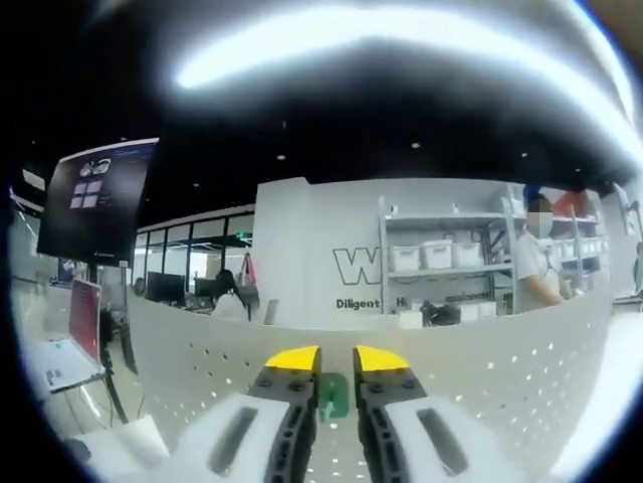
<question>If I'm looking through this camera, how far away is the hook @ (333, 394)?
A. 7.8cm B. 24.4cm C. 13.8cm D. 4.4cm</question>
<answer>C</answer>
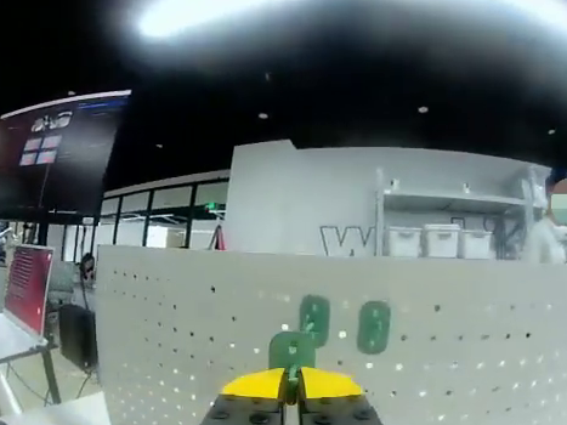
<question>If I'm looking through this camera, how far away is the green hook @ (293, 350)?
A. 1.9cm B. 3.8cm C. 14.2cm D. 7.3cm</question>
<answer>C</answer>
